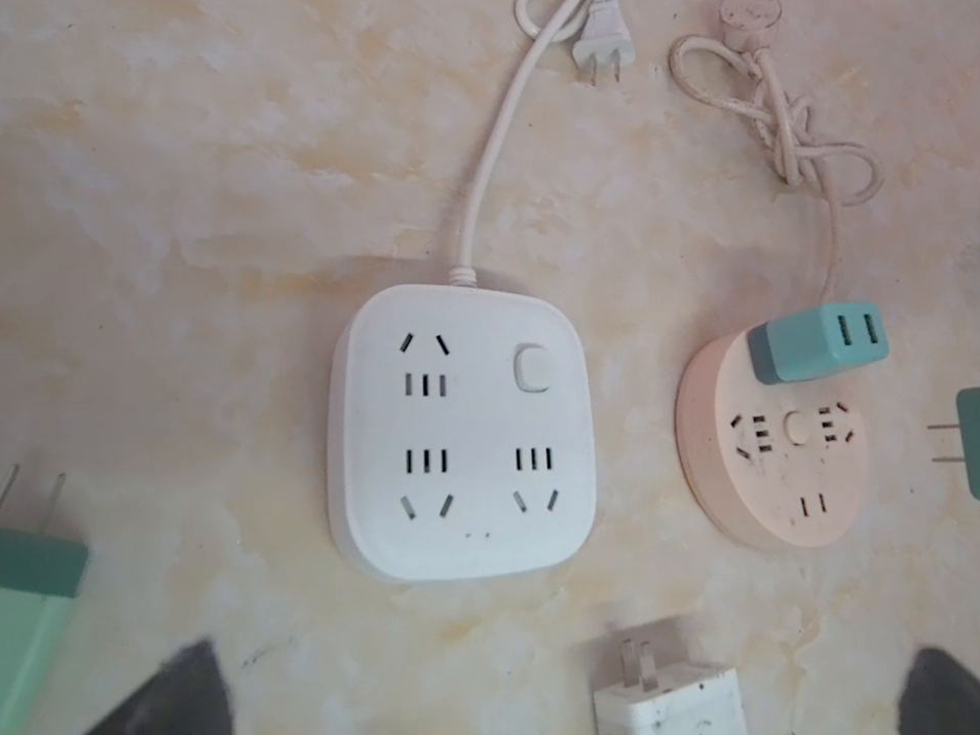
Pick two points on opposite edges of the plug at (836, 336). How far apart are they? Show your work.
Real size ≈ 5.9 cm
Edge pixels: (752, 361), (883, 323)
Apparent size = √((883 − 752)² + (361 − 323)²) = 136 px
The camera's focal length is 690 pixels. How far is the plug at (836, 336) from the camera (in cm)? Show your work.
Depth = focal length × real size / apparent size = 690 × 5.9 / 136 = 29.9 cm
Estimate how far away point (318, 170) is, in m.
0.283
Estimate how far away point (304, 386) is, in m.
0.256
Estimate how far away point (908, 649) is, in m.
0.365
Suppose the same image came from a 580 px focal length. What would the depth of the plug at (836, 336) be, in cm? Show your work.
Depth = focal length × real size / apparent size = 580 × 5.9 / 136 = 25.2 cm
